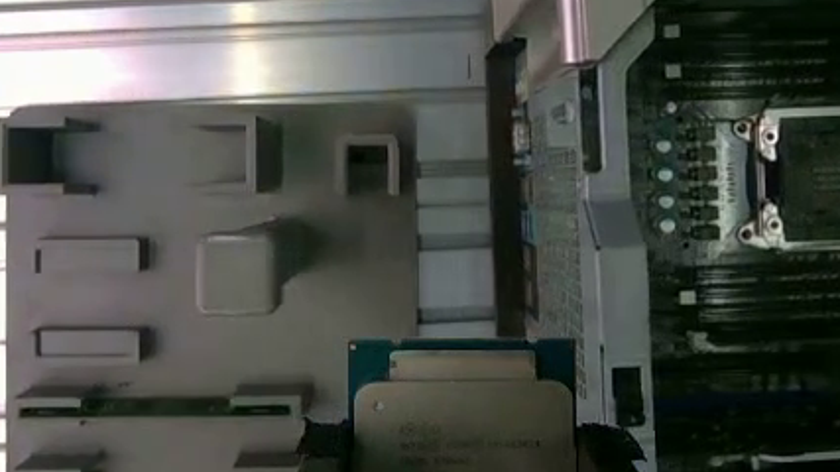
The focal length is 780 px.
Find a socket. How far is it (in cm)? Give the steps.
Position in the image: (821, 179)
Endpoints: (831, 116), (836, 238)
Span in pixels = √((836 - 831)² + (238 - 116)²) = 122 px
Physical span ≈ 6.4 cm
Depth = focal length × physical span / span in pixels = 780 × 6.4 / 122 = 40.9 cm
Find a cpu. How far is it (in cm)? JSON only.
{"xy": [461, 463], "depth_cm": 15.0}
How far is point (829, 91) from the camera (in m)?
0.411
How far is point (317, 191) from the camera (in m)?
0.418
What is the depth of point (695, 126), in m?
0.409
